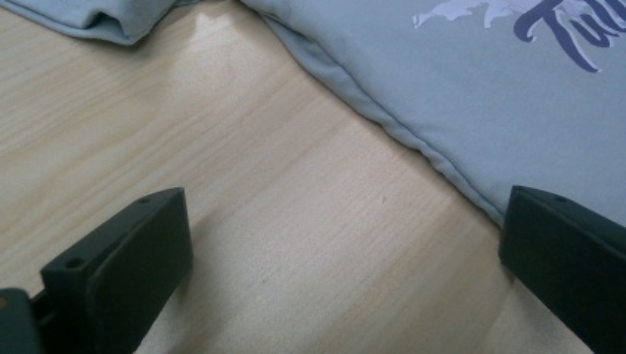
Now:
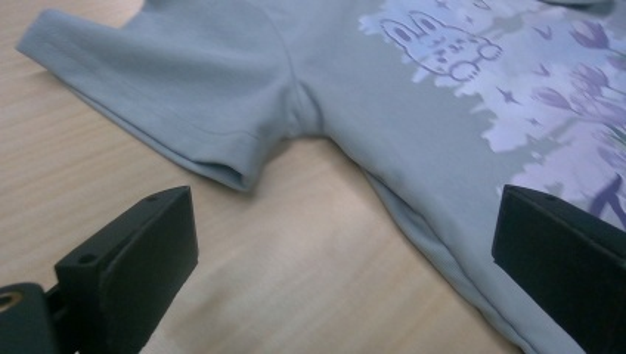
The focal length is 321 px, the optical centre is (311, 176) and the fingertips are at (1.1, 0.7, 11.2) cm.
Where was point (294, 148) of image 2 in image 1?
[195, 10]
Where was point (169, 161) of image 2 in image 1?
[60, 35]
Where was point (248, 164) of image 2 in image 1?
[123, 7]
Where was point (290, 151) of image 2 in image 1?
[191, 13]
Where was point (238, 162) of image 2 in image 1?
[110, 6]
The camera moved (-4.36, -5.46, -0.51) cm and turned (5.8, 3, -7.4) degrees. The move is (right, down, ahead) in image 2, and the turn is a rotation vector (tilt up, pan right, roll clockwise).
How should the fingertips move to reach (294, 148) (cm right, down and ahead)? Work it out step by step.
Match in image 1: (195, 10)
Lens distortion: small
Corrected for the turn = (195, 10) rotated by (-5.8, -3, 7.4) degrees = (202, 33)
Parallax in y = 33 − 148 = -115 px
Pixels from centre = 33 − 176 = -143 px
Depth = (focal length × move down − pixels from centre × move ahead) / parallax = (321 × (-5.46) − (-143) × (-0.51)) / (-115) = (-1752.66 − 72.93) / (-115) = -1825.59 / (-115) = 15.9 cm
Right of the camera = (x − centre x) × depth / focal length = (294 − 311) × 15.9 / 321 = -0.8 cm
Down from the camera = (y − centre y) × depth / focal length = (148 − 176) × 15.9 / 321 = -1.4 cm
Offset = (right, down, depth) − fingertips = (-0.8, -1.4, 15.9) − (1.1, 0.7, 11.2) = (-1.9, -2.1, 4.7) cm
Would the fingertips close on that exact spot? no
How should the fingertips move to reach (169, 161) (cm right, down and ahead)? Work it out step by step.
Match in image 1: (60, 35)
Lens distortion: small
Corrected for the turn = (60, 35) rotated by (-5.8, -3, 7.4) degrees = (62, 36)
Parallax in y = 36 − 161 = -125 px
Pixels from centre = 36 − 176 = -140 px
Depth = (focal length × move down − pixels from centre × move ahead) / parallax = (321 × (-5.46) − (-140) × (-0.51)) / (-125) = (-1752.66 − 71.4) / (-125) = -1824.06 / (-125) = 14.6 cm
Right of the camera = (x − centre x) × depth / focal length = (169 − 311) × 14.6 / 321 = -6.5 cm
Down from the camera = (y − centre y) × depth / focal length = (161 − 176) × 14.6 / 321 = -0.7 cm
Offset = (right, down, depth) − fingertips = (-6.5, -0.7, 14.6) − (1.1, 0.7, 11.2) = (-7.6, -1.4, 3.4) cm
Would the fingertips close on that exact spot? no
